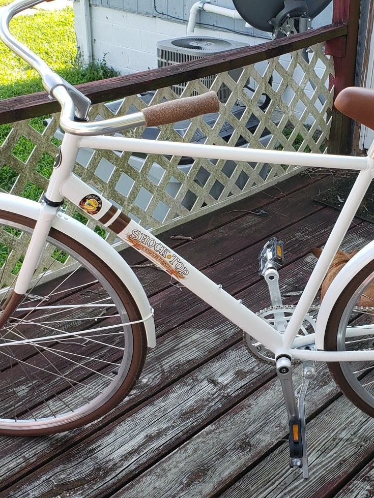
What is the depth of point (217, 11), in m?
4.371
